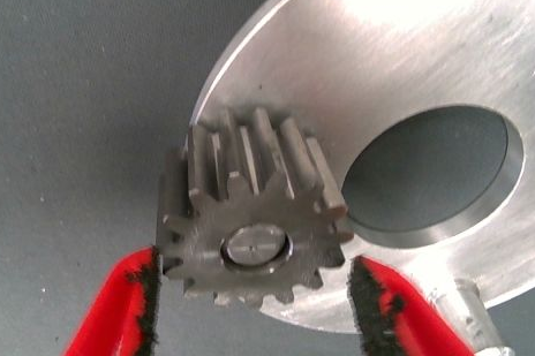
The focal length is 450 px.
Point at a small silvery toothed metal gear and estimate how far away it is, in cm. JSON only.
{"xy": [250, 210], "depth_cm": 8.6}
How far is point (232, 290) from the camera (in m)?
0.10
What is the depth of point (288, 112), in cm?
10.9
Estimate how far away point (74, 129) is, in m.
0.11
